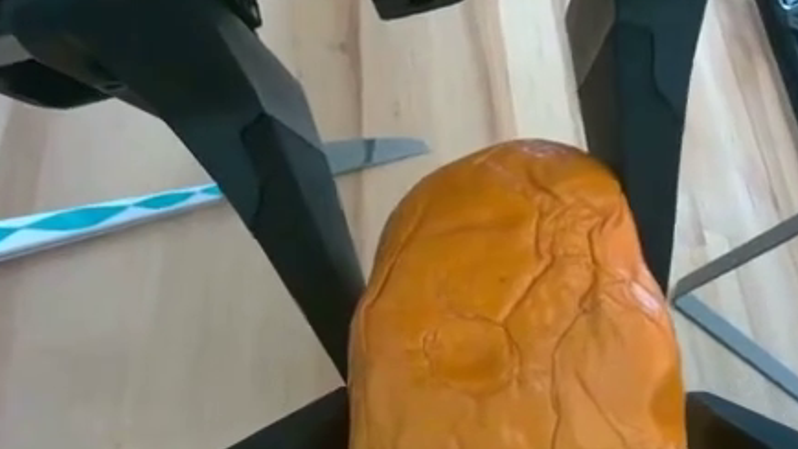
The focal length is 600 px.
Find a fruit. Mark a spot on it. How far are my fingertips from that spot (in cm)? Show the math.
Where the fingertips would meet: pixel (536, 411), depth ≈ 10.9 cm
Fruit: pixel (521, 379), depth ≈ 8.0 cm
Forward = object depth - fingertip depth = 8.0 - 10.9 = -2.9 cm
Right of the fingertips ≈ -0.5 cm
Down from the fingertips ≈ -0.9 cm
Distance = sqrt(forward^2 + right^2 + down^2) = sqrt((-2.9)^2 + (-0.5)^2 + (-0.9)^2) = 3.1 cm
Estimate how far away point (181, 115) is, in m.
0.10
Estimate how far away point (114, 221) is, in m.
0.22
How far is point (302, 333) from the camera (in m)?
0.25
